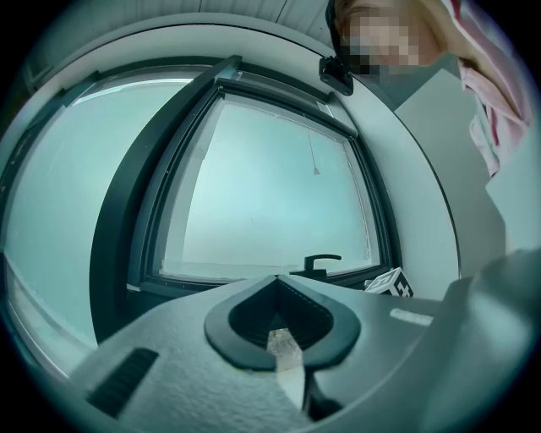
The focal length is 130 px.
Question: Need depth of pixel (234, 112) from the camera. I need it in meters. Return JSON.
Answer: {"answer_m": 0.471}

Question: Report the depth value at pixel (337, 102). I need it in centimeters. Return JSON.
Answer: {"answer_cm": 80.3}

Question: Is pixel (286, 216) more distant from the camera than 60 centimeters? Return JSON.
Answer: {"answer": false}

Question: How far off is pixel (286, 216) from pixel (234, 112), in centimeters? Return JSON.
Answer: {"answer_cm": 51.8}

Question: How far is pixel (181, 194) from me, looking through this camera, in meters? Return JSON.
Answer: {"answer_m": 0.307}

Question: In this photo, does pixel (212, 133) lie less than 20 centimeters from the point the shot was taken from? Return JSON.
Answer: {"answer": false}

